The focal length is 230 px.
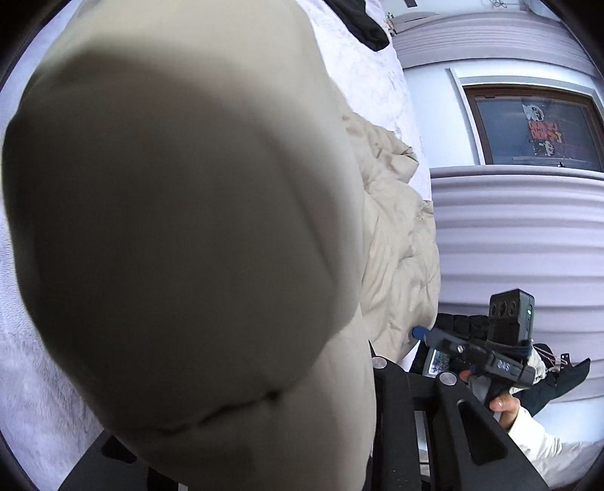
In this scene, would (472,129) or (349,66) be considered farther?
(472,129)

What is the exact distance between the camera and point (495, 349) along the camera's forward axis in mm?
193

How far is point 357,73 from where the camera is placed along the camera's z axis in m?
0.36

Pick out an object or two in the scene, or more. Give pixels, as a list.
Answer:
- jacket [182,233]
- ribbed white wall [521,242]
- window [536,127]

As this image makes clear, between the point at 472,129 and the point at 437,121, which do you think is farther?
the point at 437,121

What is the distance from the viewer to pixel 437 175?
110.1 cm

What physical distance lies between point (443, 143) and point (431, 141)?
0.278 feet

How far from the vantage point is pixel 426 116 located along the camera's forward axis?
1.18 m

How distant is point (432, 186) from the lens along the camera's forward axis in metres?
1.13

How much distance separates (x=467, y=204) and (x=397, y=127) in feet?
2.65

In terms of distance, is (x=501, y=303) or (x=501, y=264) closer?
(x=501, y=303)

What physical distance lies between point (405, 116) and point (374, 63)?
22.1cm

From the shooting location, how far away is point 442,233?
3.733 ft

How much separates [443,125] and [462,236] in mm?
745

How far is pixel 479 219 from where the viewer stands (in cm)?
98.9

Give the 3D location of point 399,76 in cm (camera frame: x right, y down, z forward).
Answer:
(38.9, -74.4, 67.6)

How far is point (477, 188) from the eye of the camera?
3.178 ft

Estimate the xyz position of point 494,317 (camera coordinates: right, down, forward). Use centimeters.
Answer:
(25.1, 7.6, 22.6)
